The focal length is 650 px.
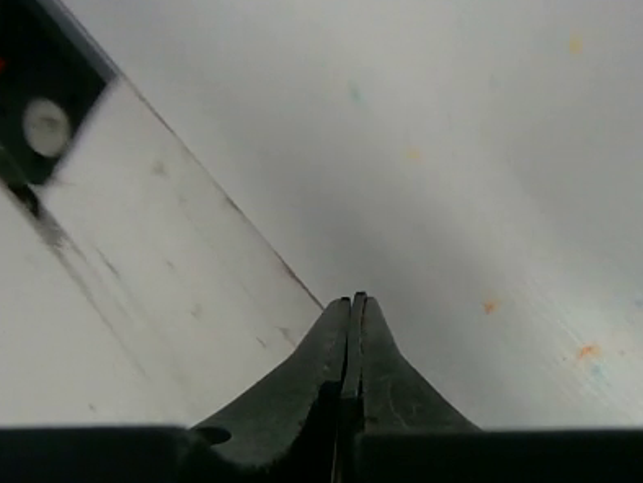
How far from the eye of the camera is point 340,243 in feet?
0.90

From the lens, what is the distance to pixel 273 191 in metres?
0.29

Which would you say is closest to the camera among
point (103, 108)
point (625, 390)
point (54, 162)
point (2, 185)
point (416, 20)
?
point (625, 390)

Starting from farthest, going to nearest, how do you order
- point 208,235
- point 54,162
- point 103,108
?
point 54,162 → point 103,108 → point 208,235

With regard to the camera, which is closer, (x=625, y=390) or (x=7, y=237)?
(x=625, y=390)

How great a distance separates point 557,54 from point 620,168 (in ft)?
0.15

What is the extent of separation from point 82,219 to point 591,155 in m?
0.26

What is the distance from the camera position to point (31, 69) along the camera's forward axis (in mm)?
350

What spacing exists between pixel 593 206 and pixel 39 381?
318 mm

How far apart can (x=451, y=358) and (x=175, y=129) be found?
0.546 feet

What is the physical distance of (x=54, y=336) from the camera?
0.37 m

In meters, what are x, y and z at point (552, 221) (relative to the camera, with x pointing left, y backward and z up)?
(-0.083, -0.226, 0.007)

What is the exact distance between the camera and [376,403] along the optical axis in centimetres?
8.5

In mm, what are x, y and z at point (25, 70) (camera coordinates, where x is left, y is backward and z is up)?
(156, -352, 91)

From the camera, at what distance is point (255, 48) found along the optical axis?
0.927 feet

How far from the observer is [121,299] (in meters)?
0.34

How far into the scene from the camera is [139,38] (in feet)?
1.04

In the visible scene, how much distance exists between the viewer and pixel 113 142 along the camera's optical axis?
330 millimetres

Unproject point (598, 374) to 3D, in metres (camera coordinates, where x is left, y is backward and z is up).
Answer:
(-0.099, -0.223, -0.048)

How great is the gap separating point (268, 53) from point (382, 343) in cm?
19.8

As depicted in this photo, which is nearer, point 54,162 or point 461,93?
point 461,93

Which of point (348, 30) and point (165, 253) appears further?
point (165, 253)

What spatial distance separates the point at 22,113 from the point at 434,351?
25.6cm
